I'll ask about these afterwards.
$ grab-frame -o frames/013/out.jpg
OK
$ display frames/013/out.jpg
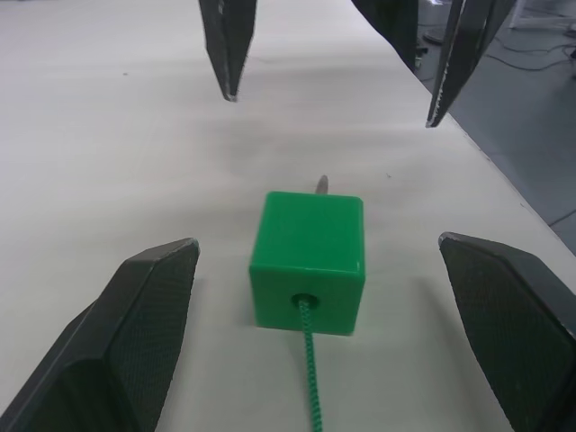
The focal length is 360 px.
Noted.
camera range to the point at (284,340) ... 10.0 cm
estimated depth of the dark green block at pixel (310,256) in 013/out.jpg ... 8.7 cm
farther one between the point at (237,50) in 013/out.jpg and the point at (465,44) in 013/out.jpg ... The point at (237,50) in 013/out.jpg
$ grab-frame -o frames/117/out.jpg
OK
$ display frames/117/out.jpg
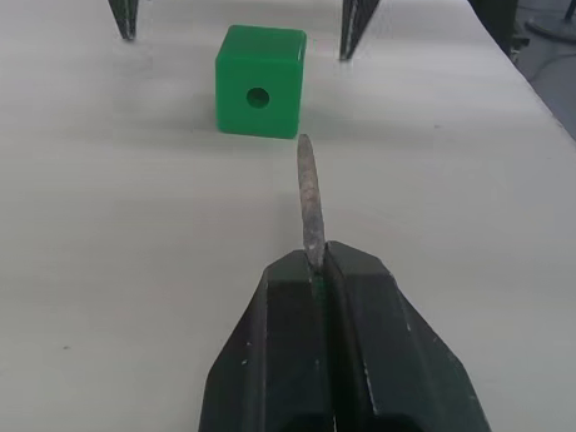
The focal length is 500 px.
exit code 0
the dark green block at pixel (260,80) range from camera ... 16.0 cm
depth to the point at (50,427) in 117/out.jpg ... 8.7 cm
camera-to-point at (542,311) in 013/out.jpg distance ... 6.0 cm
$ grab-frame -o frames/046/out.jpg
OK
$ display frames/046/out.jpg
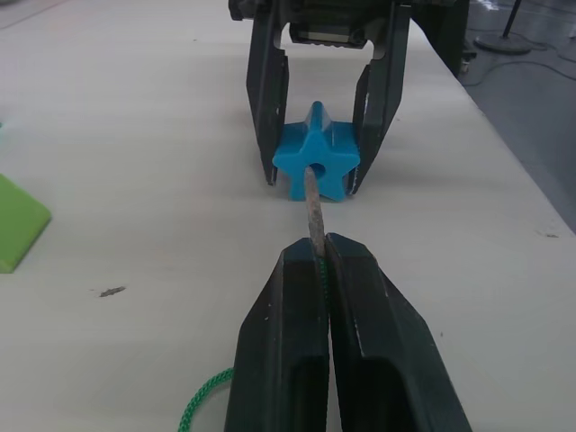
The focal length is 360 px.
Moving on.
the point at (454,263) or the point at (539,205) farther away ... The point at (539,205)
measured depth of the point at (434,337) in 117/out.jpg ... 7.0 cm
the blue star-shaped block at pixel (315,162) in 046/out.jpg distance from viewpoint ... 13.8 cm
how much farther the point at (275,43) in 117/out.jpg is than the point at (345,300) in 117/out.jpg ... 9.4 cm
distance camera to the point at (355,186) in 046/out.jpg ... 14.7 cm
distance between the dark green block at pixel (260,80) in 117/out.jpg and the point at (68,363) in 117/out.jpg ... 10.3 cm
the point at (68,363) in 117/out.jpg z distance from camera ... 9.8 cm
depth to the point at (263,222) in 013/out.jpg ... 9.7 cm
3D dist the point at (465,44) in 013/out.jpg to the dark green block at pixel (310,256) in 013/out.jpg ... 7.2 cm
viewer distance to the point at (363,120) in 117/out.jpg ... 19.0 cm
